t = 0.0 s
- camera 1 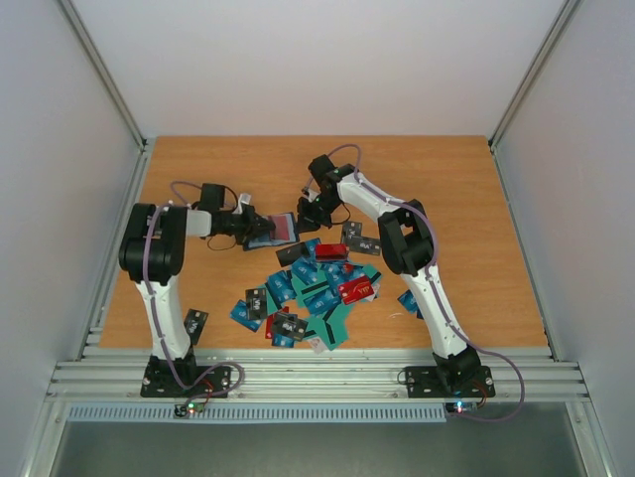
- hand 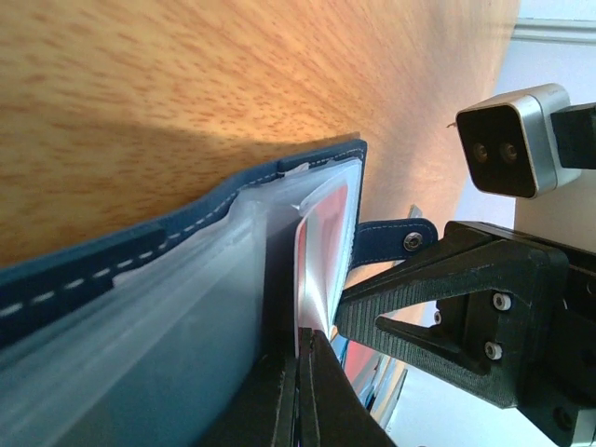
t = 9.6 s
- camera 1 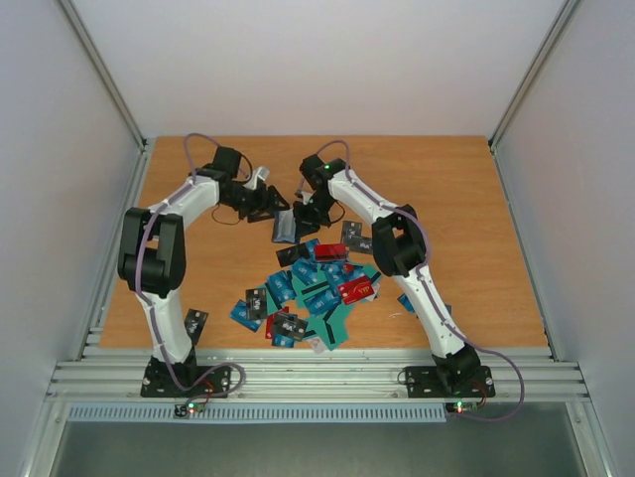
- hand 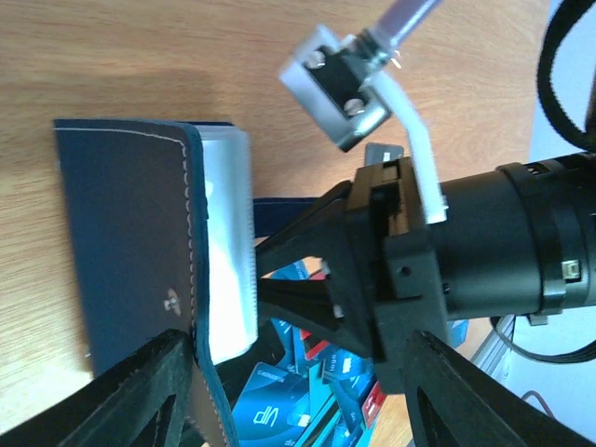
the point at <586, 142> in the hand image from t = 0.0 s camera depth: 0.133 m.
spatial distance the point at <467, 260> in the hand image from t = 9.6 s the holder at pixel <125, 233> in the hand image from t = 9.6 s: 0.111 m.
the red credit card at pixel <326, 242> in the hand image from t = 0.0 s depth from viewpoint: 0.107 m.
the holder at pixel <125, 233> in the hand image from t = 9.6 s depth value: 0.111 m.
